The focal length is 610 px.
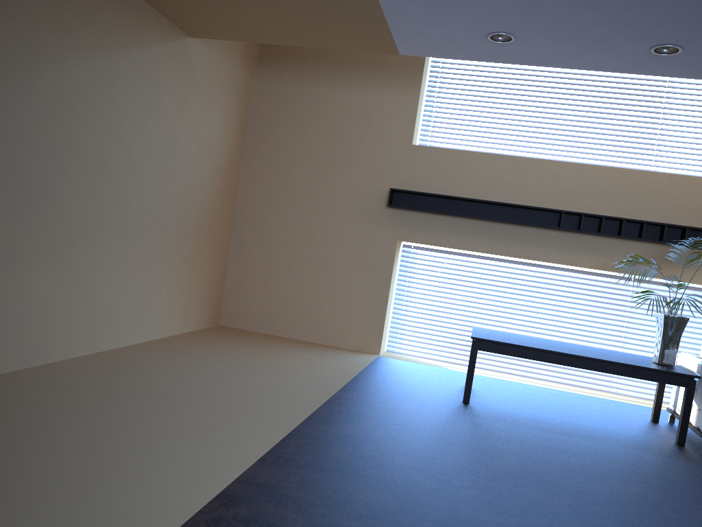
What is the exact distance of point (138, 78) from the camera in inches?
207

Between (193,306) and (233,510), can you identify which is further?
(193,306)

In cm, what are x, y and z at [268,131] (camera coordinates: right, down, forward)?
(-103, -184, 756)

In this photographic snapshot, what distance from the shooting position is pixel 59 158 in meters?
4.45

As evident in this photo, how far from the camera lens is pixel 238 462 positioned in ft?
10.7

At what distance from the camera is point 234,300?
7704 millimetres

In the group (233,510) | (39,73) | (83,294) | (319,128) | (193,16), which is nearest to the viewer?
(233,510)

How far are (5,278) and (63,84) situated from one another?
1.45 meters

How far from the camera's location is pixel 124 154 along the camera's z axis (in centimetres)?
522

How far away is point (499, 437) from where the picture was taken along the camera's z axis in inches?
178

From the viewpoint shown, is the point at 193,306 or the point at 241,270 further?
the point at 241,270

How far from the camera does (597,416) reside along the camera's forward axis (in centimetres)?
572

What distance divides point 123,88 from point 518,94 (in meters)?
4.51

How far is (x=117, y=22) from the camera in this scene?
15.9 ft

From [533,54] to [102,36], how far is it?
11.3 ft

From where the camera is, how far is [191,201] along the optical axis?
6.51 meters

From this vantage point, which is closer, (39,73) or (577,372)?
(39,73)

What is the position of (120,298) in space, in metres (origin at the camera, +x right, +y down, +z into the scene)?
(-2.09, 0.17, 5.49)

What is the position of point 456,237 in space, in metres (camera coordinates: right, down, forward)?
(1.24, -0.50, 7.10)

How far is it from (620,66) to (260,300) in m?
4.71

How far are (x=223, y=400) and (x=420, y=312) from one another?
3.66m

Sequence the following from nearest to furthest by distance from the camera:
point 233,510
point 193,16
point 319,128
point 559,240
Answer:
point 233,510
point 193,16
point 559,240
point 319,128

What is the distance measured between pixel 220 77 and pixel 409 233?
2769mm
